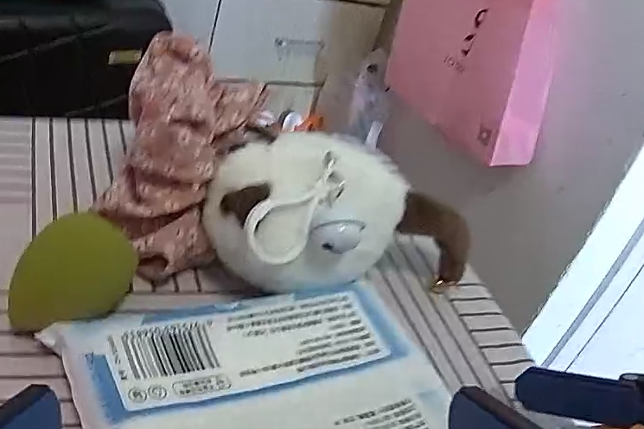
Starting from the black suitcase at 41,54, which way in the image do you go to reach the green ball: up or down? down
To get to the pink bag at 478,19, does the green ball need to travel up or down in the frame? up
The pink bag at 478,19 is the target. Which way does the green ball have to move in the image to reach it, right or left? right
Which way sideways should the black suitcase at 41,54 move so that it sits halfway across the photo horizontally? right
Is the green ball narrow enough to be grasped by fingers that can open only to 3 centimeters? no
